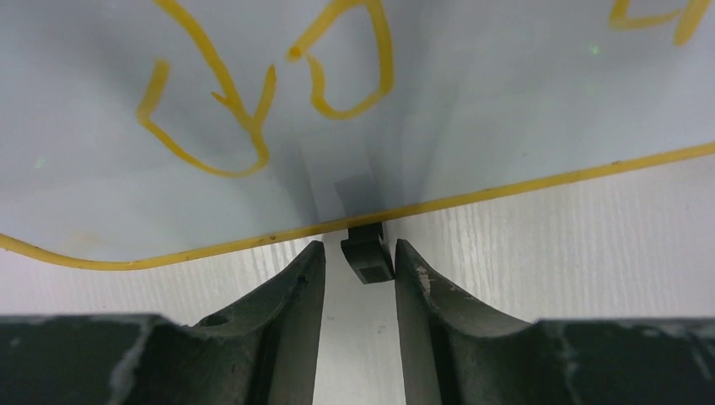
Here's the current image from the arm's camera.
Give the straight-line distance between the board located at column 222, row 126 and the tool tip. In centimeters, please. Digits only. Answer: 7.4
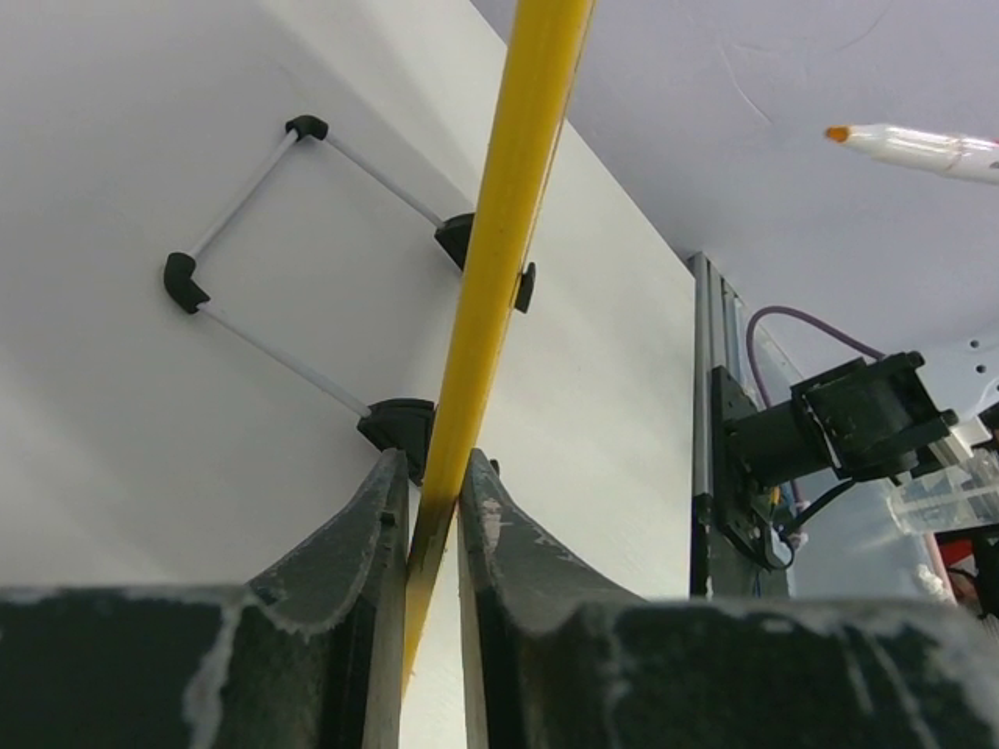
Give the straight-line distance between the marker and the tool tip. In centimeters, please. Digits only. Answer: 14.8
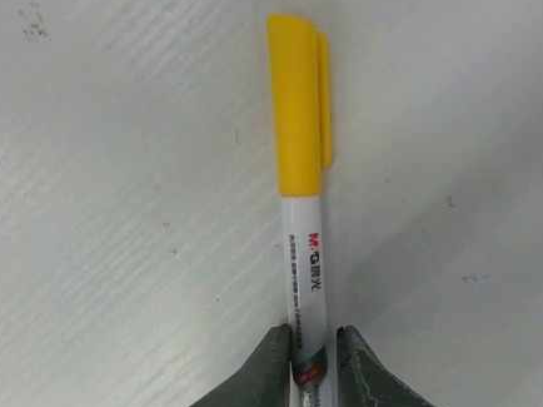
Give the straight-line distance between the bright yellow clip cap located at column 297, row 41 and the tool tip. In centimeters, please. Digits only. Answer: 7.5
